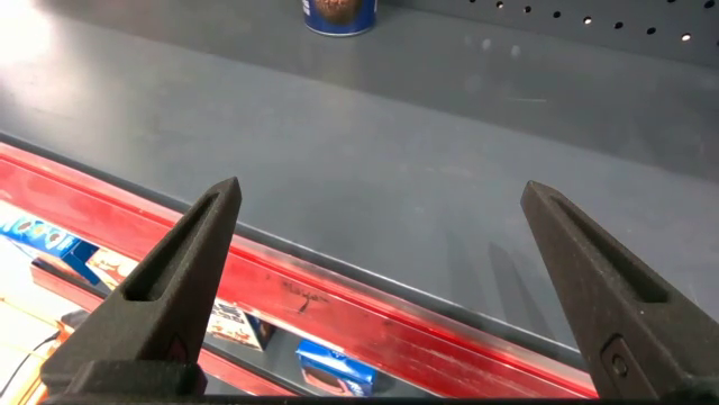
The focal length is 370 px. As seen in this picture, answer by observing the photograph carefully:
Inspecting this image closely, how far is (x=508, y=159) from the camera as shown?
0.652ft

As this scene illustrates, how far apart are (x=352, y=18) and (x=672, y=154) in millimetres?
233

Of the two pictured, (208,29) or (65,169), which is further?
(208,29)

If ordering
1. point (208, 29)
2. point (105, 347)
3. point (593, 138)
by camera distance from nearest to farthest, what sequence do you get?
point (105, 347) → point (593, 138) → point (208, 29)

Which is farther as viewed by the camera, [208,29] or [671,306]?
[208,29]

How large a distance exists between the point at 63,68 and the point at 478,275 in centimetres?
30.4

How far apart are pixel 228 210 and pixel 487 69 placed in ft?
0.693

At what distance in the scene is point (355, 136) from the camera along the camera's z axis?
0.212 metres

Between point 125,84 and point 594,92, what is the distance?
0.308 meters

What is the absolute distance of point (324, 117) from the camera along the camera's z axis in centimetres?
22.2

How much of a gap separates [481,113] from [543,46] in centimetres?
9.7

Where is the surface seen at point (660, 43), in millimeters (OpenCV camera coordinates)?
(235, -123, 282)

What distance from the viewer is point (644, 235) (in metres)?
0.168

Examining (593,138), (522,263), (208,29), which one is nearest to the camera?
(522,263)

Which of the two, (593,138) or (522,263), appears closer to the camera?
(522,263)

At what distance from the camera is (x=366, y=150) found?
0.205 m

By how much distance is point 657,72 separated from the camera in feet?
0.813

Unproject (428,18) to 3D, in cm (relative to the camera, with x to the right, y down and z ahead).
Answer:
(5.6, -14.6, 29.1)

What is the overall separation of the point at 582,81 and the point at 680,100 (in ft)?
0.190

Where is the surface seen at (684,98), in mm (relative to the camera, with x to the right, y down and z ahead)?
(207, -65, 229)

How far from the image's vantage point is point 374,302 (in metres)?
0.158

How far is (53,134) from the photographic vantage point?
21.3cm

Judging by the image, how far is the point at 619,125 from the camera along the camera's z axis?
214 mm
